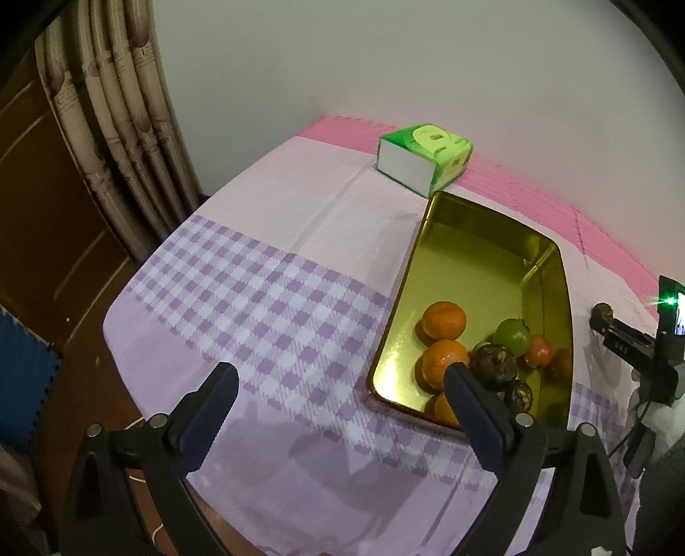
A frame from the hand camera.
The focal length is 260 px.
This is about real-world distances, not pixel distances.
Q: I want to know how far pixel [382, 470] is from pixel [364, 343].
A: ~10.9 cm
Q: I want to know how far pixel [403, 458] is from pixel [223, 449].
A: ~14.3 cm
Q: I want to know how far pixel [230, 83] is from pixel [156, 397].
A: ~76.6 cm
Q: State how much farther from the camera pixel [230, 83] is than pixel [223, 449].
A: It's 34.5 cm farther away.
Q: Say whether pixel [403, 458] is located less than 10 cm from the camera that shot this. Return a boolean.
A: False
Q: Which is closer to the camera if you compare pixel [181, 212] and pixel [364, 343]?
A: The closer one is pixel [364, 343].
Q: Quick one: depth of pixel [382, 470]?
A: Roughly 16.8 cm from the viewpoint.
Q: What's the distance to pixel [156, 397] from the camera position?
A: Its depth is about 18.5 cm.
